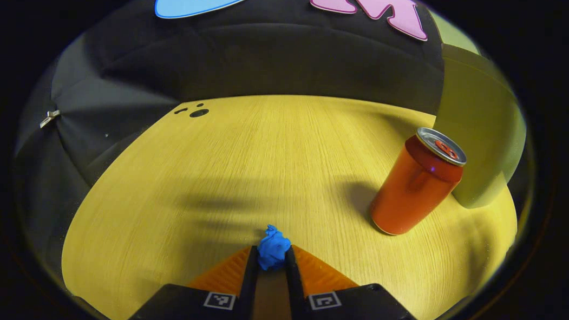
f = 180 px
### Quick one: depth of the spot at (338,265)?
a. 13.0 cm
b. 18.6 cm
a

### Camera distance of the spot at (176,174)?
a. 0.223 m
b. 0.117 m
a

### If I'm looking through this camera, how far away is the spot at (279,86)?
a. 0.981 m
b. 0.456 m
b

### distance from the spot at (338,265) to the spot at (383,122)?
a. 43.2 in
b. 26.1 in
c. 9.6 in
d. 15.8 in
d

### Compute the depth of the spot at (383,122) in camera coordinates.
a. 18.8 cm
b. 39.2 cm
b

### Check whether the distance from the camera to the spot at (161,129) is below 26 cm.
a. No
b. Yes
a

